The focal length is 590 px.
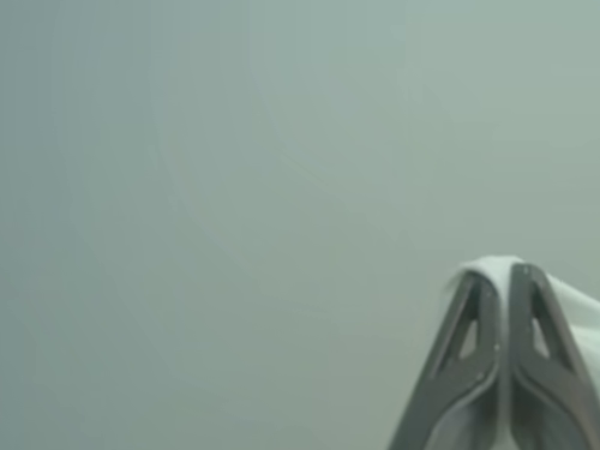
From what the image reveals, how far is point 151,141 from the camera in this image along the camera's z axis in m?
0.429

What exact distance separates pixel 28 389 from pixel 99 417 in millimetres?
45

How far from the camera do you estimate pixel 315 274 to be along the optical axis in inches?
16.04

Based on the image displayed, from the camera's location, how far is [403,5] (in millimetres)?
416

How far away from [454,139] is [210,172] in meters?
0.165

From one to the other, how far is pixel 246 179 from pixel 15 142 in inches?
5.62

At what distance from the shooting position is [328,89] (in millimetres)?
416

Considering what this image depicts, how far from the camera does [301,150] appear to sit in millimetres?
416

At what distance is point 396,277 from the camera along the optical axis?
39.8cm

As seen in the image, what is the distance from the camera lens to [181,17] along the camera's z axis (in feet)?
1.419

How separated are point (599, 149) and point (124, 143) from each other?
328mm

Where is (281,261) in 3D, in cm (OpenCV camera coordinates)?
(-1.1, 2.4, 41.1)

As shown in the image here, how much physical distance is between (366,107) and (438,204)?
8.4 cm

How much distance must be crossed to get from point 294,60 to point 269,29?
27 millimetres

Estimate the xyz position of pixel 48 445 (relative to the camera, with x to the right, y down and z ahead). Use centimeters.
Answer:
(-15.2, 13.8, 41.3)

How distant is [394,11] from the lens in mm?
415

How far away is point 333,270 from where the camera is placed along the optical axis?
1.332 ft

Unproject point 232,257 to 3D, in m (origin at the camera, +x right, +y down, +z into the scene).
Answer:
(-0.042, 0.022, 0.415)
